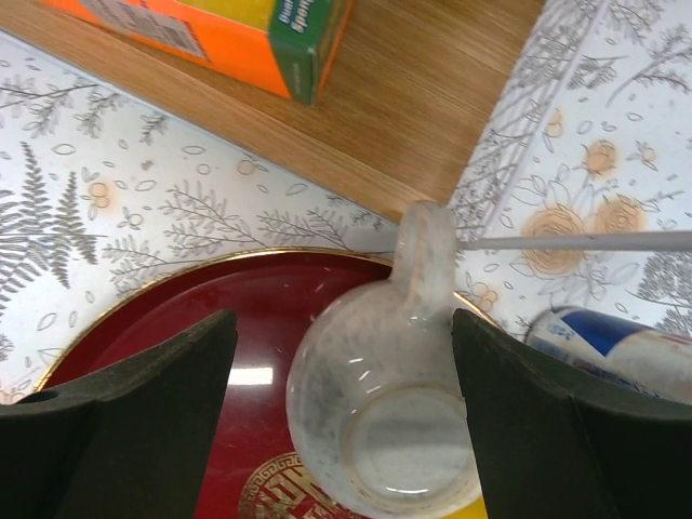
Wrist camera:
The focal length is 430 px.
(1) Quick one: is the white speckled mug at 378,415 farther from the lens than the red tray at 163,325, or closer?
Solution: closer
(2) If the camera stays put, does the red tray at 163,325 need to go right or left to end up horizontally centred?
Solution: right
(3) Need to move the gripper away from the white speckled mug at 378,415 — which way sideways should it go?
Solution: left
